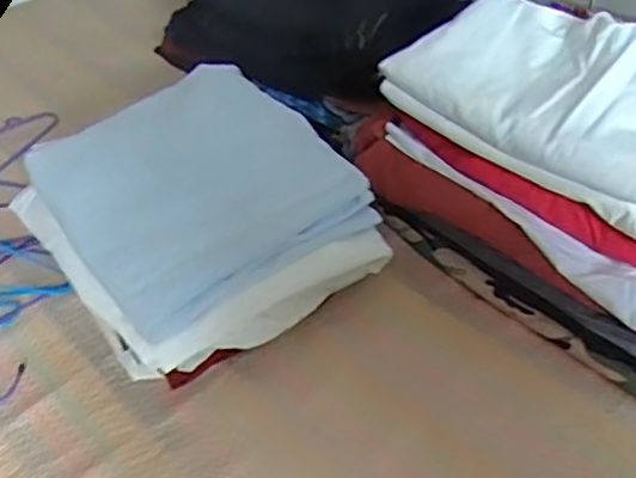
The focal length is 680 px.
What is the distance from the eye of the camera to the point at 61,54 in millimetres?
1159

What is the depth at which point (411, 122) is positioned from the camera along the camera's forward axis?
2.680ft

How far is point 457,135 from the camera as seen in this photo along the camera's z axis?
2.546 ft

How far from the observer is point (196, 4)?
43.29 inches

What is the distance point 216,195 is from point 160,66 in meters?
0.592

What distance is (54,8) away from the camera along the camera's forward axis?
119.9 cm

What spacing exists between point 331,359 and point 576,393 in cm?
25.7

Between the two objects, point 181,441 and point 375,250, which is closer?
point 181,441

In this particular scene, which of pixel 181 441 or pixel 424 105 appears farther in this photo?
pixel 424 105

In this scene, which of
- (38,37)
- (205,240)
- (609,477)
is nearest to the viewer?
(609,477)

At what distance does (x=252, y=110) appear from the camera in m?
0.810

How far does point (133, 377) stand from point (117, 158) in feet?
0.794

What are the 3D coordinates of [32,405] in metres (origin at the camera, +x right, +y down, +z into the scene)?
(-0.303, 0.177, 0.726)

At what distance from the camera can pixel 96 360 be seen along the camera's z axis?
29.70 inches

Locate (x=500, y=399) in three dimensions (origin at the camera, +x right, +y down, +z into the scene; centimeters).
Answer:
(19.2, 17.0, 72.0)

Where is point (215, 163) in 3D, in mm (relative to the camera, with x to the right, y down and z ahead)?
(-114, -85, 760)

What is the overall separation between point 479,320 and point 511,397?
9.8 cm

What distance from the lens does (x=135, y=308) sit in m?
0.660

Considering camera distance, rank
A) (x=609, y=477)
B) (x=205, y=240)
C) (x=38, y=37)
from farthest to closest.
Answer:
(x=38, y=37), (x=205, y=240), (x=609, y=477)

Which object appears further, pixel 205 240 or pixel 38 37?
pixel 38 37

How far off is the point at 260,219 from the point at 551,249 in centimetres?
31.5

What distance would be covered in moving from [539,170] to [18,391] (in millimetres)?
607

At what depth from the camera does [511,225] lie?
74.9 cm
